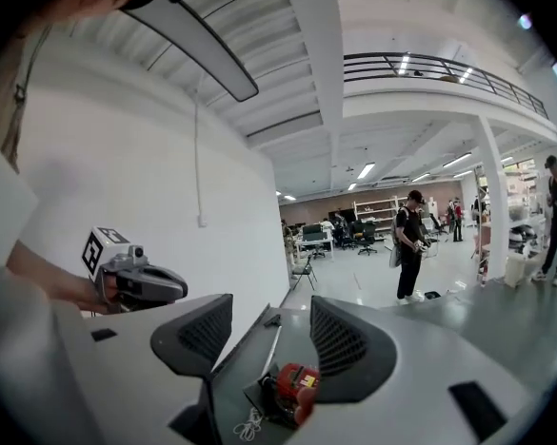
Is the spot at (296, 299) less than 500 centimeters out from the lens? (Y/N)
Y
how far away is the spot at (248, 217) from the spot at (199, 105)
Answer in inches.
It's about 54.5 inches.
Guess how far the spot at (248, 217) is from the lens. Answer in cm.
179.0 centimeters or so.
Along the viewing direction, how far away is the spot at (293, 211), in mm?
That's 6034 millimeters.
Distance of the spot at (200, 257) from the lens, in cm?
102.5 centimeters, roughly.
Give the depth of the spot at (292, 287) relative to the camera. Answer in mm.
Roughly 3089 millimeters.
